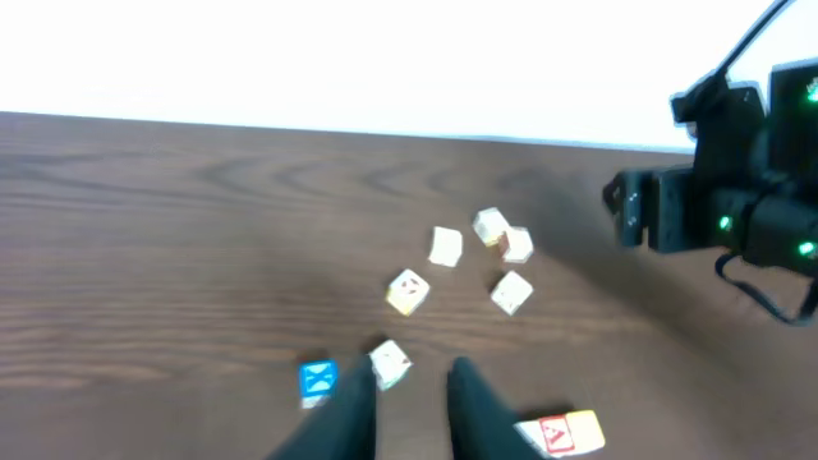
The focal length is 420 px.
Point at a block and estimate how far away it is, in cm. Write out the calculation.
Pixel: (407, 293)
Edges: (393, 306), (420, 279)
Apparent size = sqrt((420 - 393)^2 + (306 - 279)^2) = 38 px
Physical size: about 4.1 cm
Distance = focal length * physical size / apparent size = 420 * 4.1 / 38 = 45.3 cm
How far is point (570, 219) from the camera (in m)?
0.599
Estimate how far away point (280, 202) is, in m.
0.509
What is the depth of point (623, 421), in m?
0.425
